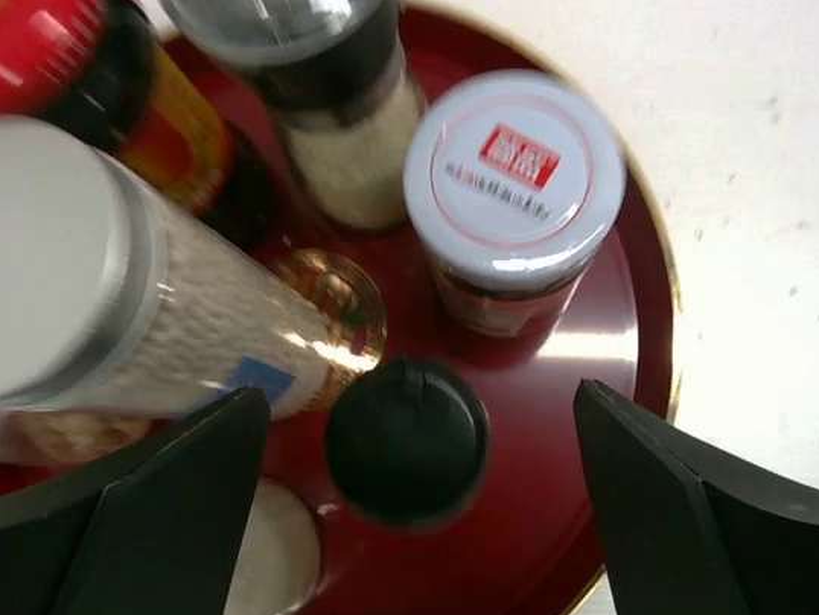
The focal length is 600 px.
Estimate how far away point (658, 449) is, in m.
0.10
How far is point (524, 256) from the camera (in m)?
0.16
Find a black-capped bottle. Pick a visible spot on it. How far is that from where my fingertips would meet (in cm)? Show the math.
Where the fingertips would meet: pixel (419, 398), depth ≈ 14.9 cm
Black-capped bottle: pixel (407, 437), depth ≈ 14.0 cm
Ahead = object depth - fingertip depth = 14.0 - 14.9 = -0.9 cm
Right of the fingertips ≈ -0.3 cm
Down from the fingertips ≈ 0.8 cm
Total distance = √(ahead² + right² + down²) = √((-0.9)² + (-0.3)² + 0.8²) = 1.2 cm
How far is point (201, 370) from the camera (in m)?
0.15
